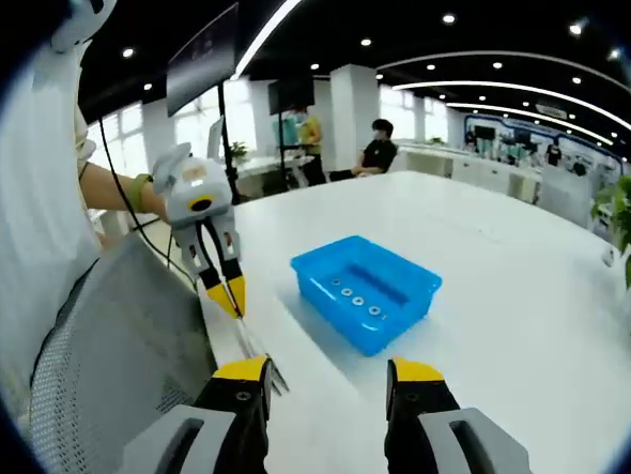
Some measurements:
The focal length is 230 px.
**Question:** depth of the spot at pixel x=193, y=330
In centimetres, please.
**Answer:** Seen from the camera, the spot at pixel x=193, y=330 lies at a depth of 27.8cm.

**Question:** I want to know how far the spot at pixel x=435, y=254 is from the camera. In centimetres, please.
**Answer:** Looking through the camera, the spot at pixel x=435, y=254 is about 38.6cm away.

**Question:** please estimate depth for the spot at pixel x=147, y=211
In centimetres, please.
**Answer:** From the lens, the spot at pixel x=147, y=211 is about 26.9cm away.

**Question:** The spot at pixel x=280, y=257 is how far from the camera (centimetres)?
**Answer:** From where the picture was taken, the spot at pixel x=280, y=257 is about 42.7cm away.

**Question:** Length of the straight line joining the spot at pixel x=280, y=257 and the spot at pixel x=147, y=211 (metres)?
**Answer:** The spot at pixel x=280, y=257 and the spot at pixel x=147, y=211 sit about 0.258m from each other.

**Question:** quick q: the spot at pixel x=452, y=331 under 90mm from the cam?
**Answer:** no

